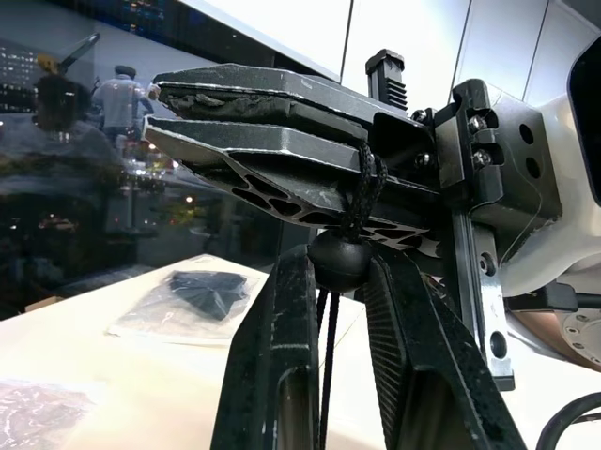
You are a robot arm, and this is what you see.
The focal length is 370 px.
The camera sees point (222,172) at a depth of 8.8 centimetres.
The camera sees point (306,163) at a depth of 8.4 centimetres.
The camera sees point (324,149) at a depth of 8.5 centimetres.
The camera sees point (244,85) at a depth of 8.3 centimetres.
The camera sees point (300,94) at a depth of 8.4 centimetres.
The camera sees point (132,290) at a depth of 60.1 centimetres.
